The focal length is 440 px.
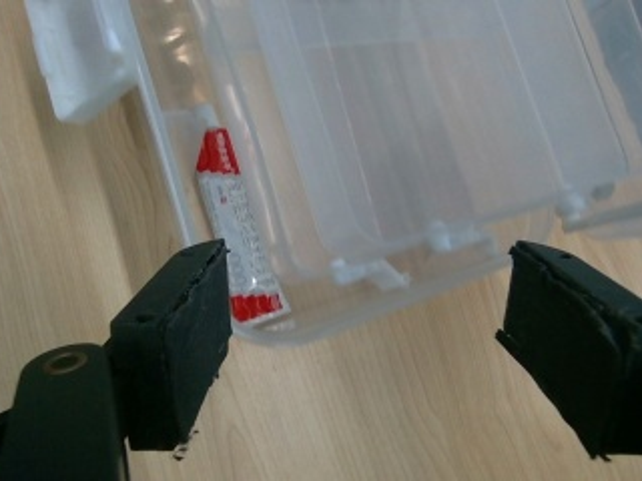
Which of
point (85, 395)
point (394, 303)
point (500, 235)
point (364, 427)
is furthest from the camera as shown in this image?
point (500, 235)

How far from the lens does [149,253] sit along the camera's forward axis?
25.1 cm

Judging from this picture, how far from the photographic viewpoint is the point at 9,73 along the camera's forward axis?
0.244 meters

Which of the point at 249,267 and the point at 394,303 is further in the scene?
the point at 394,303

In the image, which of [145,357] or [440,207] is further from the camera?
[440,207]

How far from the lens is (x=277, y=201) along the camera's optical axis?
0.939 ft

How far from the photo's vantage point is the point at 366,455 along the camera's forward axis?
0.274m

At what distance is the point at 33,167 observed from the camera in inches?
9.38

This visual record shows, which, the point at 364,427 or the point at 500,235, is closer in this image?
the point at 364,427

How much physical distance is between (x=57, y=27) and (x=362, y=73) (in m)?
0.200

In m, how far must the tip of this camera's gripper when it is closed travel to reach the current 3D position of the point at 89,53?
0.163

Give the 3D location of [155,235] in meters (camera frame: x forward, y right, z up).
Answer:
(0.254, -0.096, 0.003)

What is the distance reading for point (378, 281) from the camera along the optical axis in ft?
0.995

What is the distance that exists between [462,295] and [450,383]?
0.216 ft

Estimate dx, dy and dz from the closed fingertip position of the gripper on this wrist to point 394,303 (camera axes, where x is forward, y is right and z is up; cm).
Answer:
(19.4, 4.0, -3.8)

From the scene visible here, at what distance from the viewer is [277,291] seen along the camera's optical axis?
0.850 feet

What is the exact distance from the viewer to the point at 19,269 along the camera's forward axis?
0.225 meters

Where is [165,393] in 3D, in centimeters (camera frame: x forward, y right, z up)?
(7.0, -2.5, -2.5)

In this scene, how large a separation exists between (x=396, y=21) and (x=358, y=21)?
0.034 m

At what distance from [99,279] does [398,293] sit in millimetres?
189

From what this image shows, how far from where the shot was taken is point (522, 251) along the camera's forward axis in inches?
3.68

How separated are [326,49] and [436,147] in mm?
112

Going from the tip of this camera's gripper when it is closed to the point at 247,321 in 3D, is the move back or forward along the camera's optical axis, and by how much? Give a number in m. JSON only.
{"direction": "forward", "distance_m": 0.140}

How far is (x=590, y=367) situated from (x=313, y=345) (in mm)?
215

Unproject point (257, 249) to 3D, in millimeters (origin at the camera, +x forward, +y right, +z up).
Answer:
(255, -36, -5)

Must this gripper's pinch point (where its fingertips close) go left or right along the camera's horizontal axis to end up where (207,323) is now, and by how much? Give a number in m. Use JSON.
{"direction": "left", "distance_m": 0.033}

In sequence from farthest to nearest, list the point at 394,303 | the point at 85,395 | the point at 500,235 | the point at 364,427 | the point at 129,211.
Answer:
the point at 500,235 > the point at 394,303 > the point at 364,427 > the point at 129,211 > the point at 85,395
